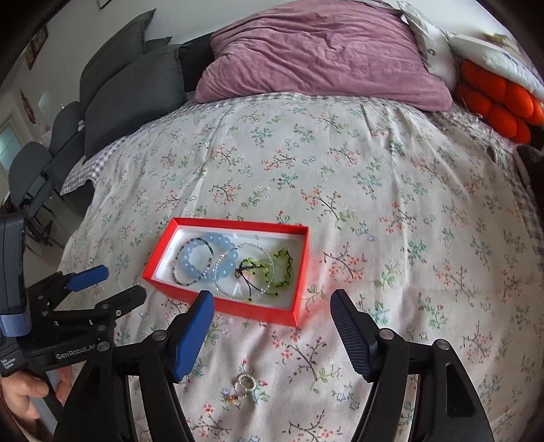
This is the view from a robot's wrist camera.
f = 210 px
### Give me the depth of point (109, 289). Tell me briefly.
The image puts point (109, 289) at a depth of 266 millimeters.

### Give me the depth of point (278, 239). Tell me briefly.
The image puts point (278, 239) at a depth of 226 millimeters.

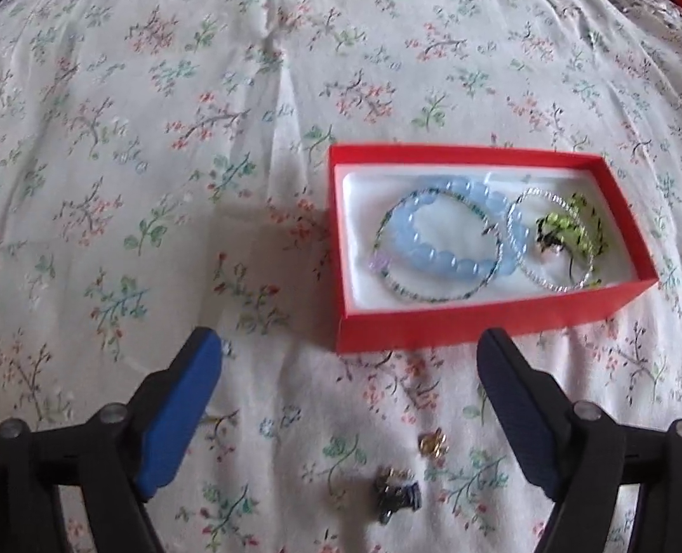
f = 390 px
### Give me the depth of point (287, 198). Tell me briefly.
The image puts point (287, 198) at a depth of 233 millimeters.

### Give me the depth of point (407, 425). Tell me briefly.
The image puts point (407, 425) at a depth of 188 millimeters.

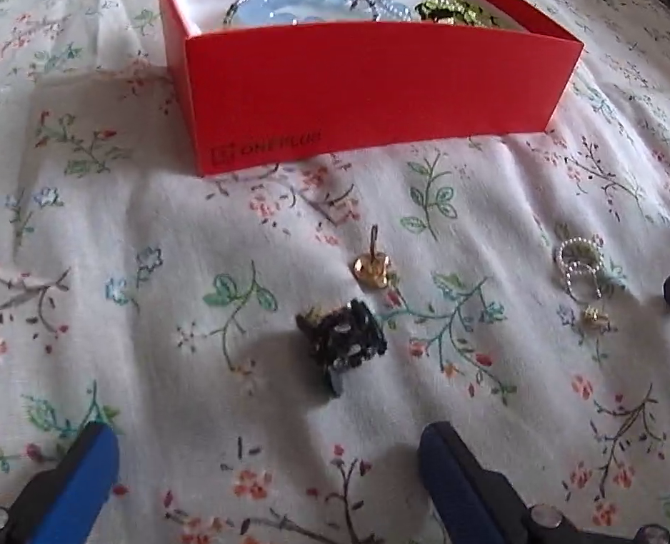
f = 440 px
### Give me the depth of point (605, 484). Tell me briefly.
The image puts point (605, 484) at a depth of 112 millimeters.

### Give me the depth of point (38, 460). Tell me briefly.
The image puts point (38, 460) at a depth of 91 millimeters.

